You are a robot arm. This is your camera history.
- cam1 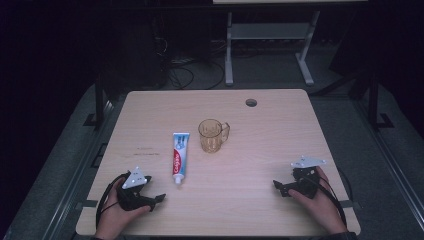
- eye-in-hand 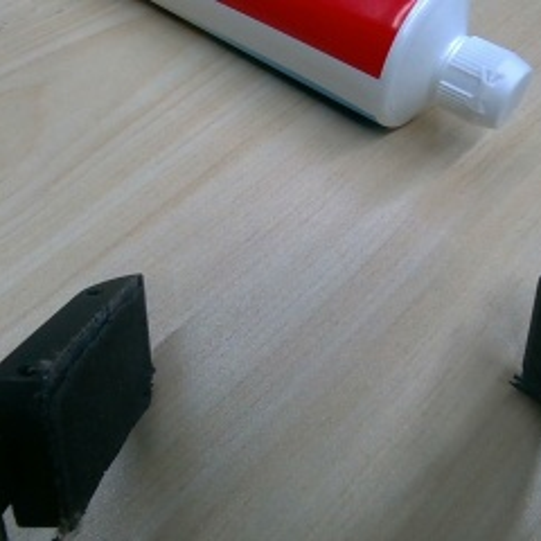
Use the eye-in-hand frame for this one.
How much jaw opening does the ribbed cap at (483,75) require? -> 19 millimetres
